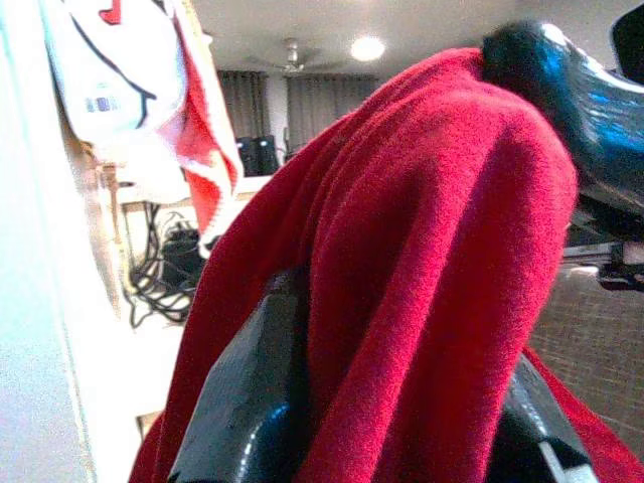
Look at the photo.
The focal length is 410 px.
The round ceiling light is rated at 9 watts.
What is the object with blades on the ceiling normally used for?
moving air to cool the room
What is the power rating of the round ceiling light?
9 watts
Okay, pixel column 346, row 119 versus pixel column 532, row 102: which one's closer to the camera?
Pixel column 532, row 102 is in front.
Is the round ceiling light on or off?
on
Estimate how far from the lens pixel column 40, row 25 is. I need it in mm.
355 millimetres or so.
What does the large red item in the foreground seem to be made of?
fabric
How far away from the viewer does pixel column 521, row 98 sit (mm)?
The camera is 70 millimetres from pixel column 521, row 98.
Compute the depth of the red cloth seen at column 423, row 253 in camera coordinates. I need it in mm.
It's 55 millimetres away.
